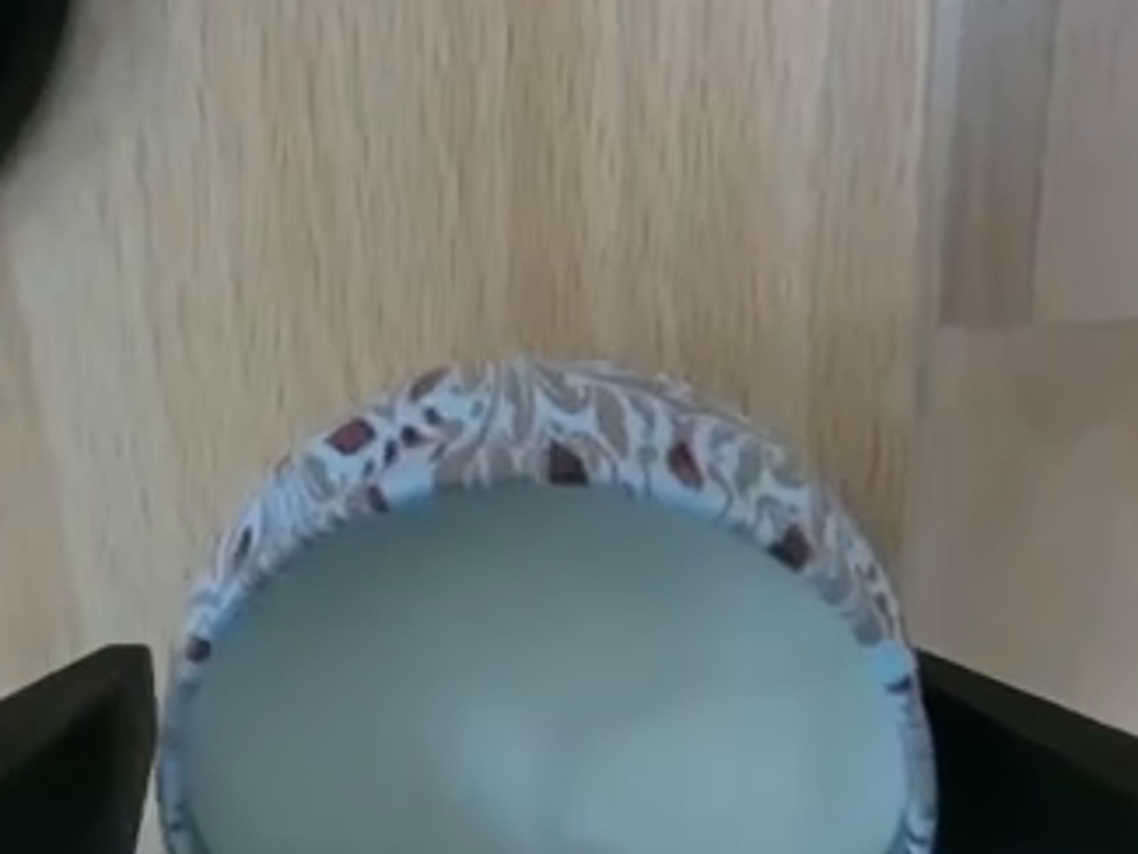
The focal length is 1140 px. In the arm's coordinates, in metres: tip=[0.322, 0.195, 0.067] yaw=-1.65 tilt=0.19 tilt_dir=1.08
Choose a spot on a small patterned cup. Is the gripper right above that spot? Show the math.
Small patterned cup: pixel (544, 736)
Going straight down, the gripper lands at: (520, 694)
Offset right in the image ~ 0.003 m
Offset up in the image ~ 0.005 m (measured in the arm's xy plane; from this camera angle, the point appears below the landing spot)
Image right, in the arm's axes = (cos(yaw), sin(yaw)) = (cos(-1.65), sin(-1.65)) = (-0.079, -0.997)
Image up, in the arm's axes = (-sin(yaw), cos(yaw)) = (0.997, -0.079)
Move = offset right * image right + offset up * image up = 0.003 * (-0.079, -0.997) + 0.005 * (0.997, -0.079) = (0.005, -0.003) m
Goal = tip + move = (0.322, 0.195) + (0.005, -0.003) = (0.327, 0.192) m
Distance to move = sqrt(0.005**2 + (-0.003)**2) = 0.006 m
Lined up (within 0.02 m)? 0.006 < 0.02, so yes
